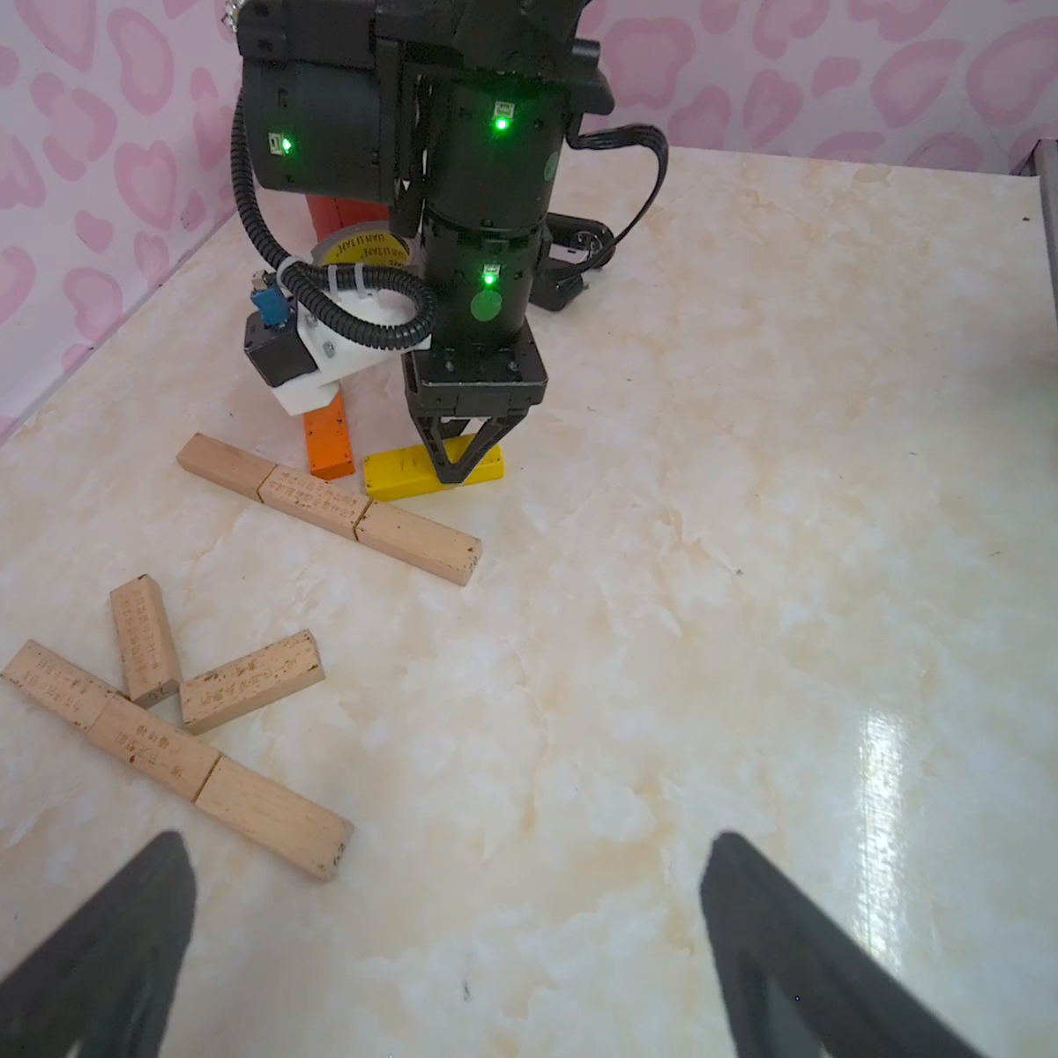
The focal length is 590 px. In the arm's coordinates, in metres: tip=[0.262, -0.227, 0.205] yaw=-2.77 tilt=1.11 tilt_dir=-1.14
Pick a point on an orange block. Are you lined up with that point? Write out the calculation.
Orange block: at (330, 443)
Spot straight below the gripper: (506, 943)
Offset right in the image ≈ -0.104 m
Offset up in the image ≈ 0.268 m
Image right, in the arm's axes = (cos(yaw), sin(yaw)) = (cos(-2.77), sin(-2.77)) = (-0.932, -0.363)
Image up, in the arm's axes = (-sin(yaw), cos(yaw)) = (0.363, -0.932)
Move = offset right × image right + offset up × image up = -0.104 × (-0.932, -0.363) + 0.268 × (0.363, -0.932) = (0.194, -0.212) m
Target = tip + move = (0.262, -0.227) + (0.194, -0.212) = (0.456, -0.439) m
Length of the move = √(0.194² + (-0.212)²) = 0.287 m
Lined up (within 0.02 m)? 0.287 ≥ 0.02, so no
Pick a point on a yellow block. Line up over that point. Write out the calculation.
Yellow block: at (396, 473)
Spot straight below the gripper: (506, 943)
Offset right in the image ≈ -0.056 m
Offset up in the image ≈ 0.236 m
Image right, in the arm's axes = (cos(yaw), sin(yaw)) = (cos(-2.77), sin(-2.77)) = (-0.932, -0.363)
Image up, in the arm's axes = (-sin(yaw), cos(yaw)) = (0.363, -0.932)
Move = offset right × image right + offset up × image up = -0.056 × (-0.932, -0.363) + 0.236 × (0.363, -0.932) = (0.138, -0.200) m
Target = tip + move = (0.262, -0.227) + (0.138, -0.200) = (0.400, -0.427) m
Length of the move = √(0.138² + (-0.200)²) = 0.243 m
Already lined up (within 0.02 m)? 0.243 ≥ 0.02, so no
